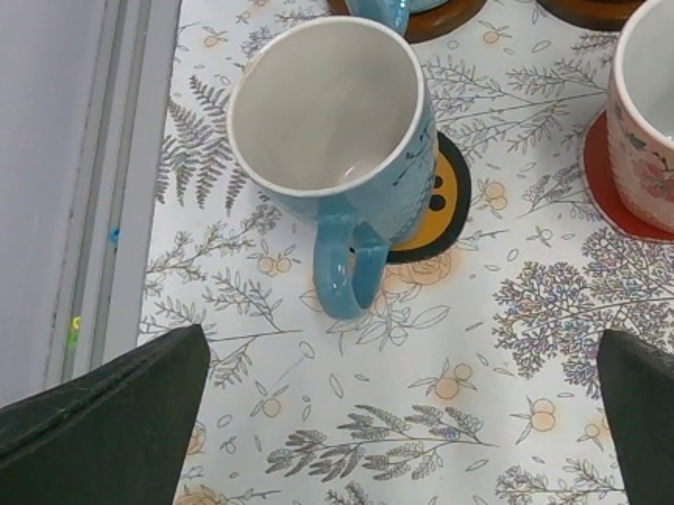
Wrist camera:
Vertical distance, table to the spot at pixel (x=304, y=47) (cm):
9.9
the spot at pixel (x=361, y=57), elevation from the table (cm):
8.8
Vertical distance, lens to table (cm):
32.7
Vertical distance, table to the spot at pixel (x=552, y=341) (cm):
0.0
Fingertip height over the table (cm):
18.2
